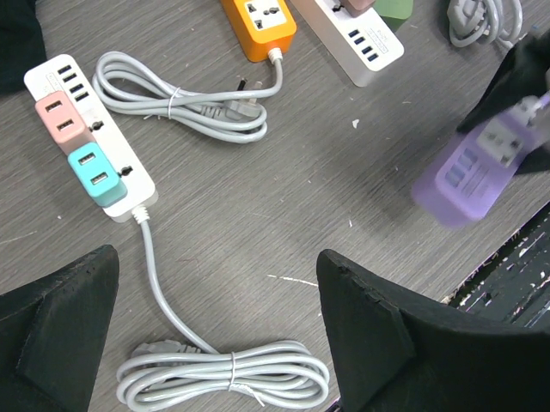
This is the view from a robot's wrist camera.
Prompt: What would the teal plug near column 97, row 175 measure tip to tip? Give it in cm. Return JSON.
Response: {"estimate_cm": 4.9}

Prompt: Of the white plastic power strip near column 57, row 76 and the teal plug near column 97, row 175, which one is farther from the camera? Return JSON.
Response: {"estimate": "white plastic power strip"}

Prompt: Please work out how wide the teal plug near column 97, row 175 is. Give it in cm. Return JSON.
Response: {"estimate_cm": 2.5}

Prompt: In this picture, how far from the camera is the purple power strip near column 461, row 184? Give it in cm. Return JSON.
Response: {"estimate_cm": 28.8}

